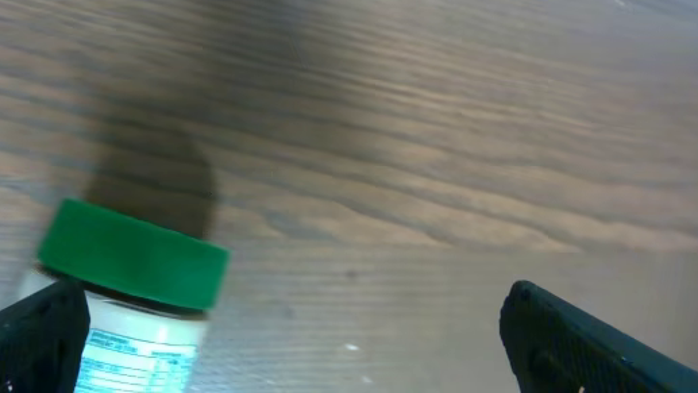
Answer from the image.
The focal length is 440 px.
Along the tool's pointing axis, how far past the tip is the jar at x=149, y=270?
3.8 cm.

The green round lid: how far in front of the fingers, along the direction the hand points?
3.9 cm.

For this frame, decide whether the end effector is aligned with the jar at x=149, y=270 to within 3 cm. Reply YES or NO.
NO.

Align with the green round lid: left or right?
Left.

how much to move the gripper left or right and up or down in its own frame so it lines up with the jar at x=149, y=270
4.5 cm to the left and 2.4 cm down.

